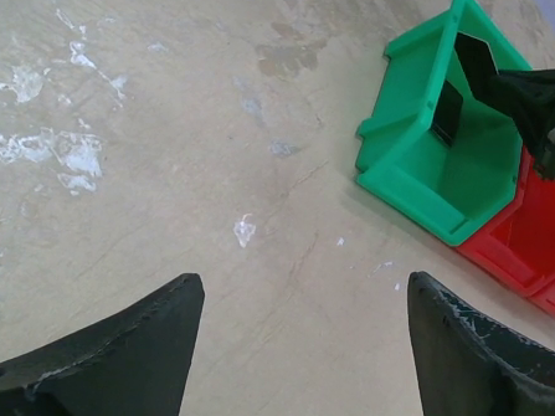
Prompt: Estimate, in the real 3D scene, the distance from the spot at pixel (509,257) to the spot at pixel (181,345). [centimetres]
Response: 38 cm

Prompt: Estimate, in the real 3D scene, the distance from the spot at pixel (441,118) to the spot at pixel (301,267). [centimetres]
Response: 21 cm

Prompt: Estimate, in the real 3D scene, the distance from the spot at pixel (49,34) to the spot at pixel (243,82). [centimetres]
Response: 12 cm

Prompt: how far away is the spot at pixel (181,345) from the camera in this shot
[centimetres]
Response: 13 cm

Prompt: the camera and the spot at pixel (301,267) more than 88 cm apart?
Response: no

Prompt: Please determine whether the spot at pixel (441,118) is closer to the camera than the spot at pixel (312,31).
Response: no

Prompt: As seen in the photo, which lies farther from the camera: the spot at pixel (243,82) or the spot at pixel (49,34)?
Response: the spot at pixel (243,82)

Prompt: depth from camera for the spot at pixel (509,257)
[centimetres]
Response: 42 cm

